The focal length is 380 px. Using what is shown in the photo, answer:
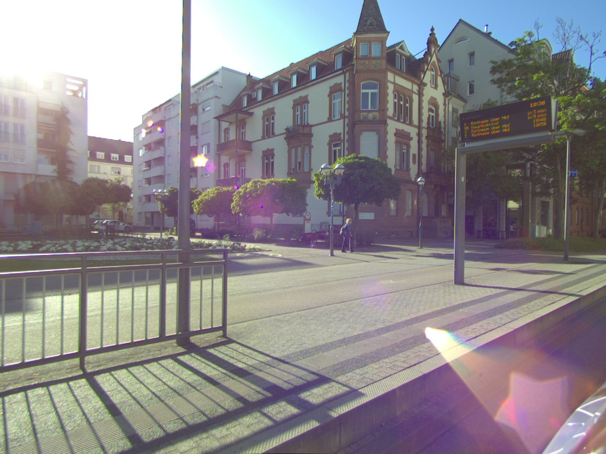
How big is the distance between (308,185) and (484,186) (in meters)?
14.8

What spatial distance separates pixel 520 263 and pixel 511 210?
1401 inches

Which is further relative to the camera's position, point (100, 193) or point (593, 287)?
point (100, 193)

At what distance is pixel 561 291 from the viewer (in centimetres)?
660

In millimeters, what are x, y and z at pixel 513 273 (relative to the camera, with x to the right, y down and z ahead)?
(5181, 1109, 9528)

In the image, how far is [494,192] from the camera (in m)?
31.9

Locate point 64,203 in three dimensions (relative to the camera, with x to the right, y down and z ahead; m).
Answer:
(-21.48, -2.01, 32.97)

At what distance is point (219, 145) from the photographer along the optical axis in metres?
41.5

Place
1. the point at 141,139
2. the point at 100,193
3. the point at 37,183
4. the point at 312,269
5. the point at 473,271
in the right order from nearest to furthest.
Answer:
the point at 473,271
the point at 312,269
the point at 100,193
the point at 37,183
the point at 141,139

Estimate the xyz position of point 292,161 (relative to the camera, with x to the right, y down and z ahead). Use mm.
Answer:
(-1033, -5868, 35048)

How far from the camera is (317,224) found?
107ft

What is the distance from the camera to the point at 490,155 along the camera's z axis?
32.6 meters

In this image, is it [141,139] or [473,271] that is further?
[141,139]

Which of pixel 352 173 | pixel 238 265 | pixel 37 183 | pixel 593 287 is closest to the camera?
pixel 593 287

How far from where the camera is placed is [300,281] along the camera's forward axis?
28.2 ft

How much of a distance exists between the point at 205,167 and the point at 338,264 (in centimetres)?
3883

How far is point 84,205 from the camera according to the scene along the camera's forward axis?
29.9m

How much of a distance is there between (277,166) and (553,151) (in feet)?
76.6

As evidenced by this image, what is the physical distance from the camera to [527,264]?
1184 centimetres

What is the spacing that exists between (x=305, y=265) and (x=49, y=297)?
756 centimetres

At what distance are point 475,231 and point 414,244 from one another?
14688mm

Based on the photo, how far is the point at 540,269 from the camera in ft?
34.3

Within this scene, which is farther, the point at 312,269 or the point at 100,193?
the point at 100,193
